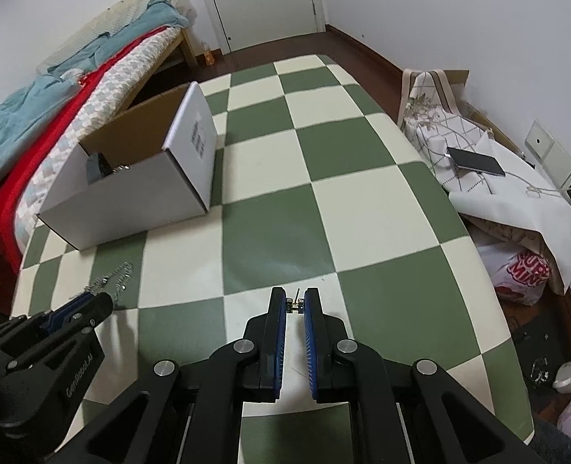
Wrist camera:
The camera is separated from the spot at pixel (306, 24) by 1636 mm.
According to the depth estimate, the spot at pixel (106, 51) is 1120 mm from the camera.
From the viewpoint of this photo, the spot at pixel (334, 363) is 68 mm away.
